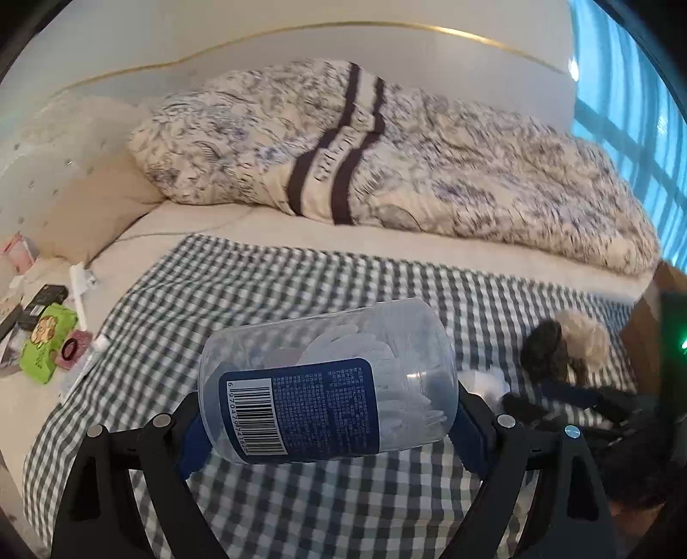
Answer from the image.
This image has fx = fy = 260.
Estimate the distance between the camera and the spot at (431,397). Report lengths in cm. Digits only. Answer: 8.0
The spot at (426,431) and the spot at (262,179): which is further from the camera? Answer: spot at (262,179)
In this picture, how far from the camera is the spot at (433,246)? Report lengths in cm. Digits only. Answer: 39.3
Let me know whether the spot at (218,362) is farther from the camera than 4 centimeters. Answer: Yep
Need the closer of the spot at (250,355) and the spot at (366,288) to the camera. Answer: spot at (250,355)
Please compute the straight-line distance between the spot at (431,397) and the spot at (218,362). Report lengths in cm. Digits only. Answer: 7.5
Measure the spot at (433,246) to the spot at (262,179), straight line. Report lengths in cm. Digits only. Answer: 33.0
